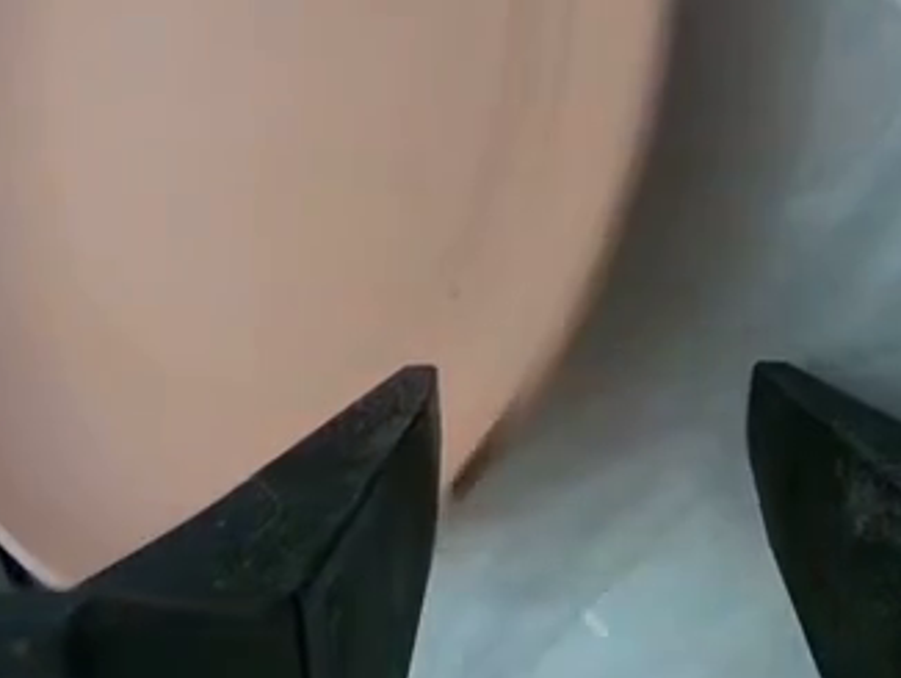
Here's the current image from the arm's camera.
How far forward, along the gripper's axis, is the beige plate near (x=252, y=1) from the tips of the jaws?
roughly 5.7 cm
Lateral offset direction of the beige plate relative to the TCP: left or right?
left
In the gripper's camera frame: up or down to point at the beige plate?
up
